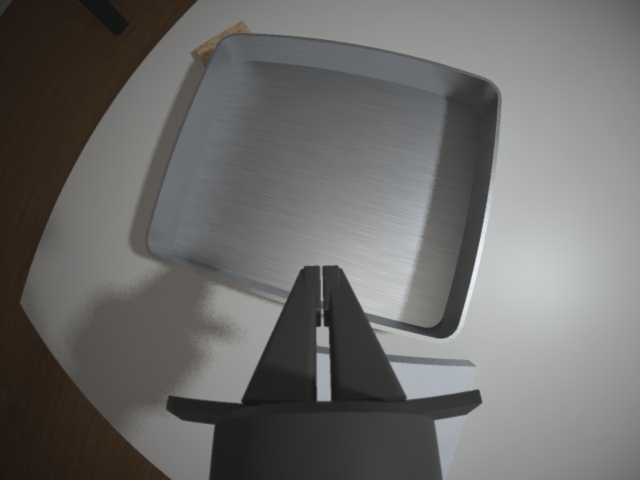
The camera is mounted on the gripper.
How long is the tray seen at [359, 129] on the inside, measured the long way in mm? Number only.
232

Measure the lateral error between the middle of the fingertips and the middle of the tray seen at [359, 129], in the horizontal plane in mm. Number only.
77

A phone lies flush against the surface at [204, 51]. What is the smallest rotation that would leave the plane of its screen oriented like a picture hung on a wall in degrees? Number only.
90

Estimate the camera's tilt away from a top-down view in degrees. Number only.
8

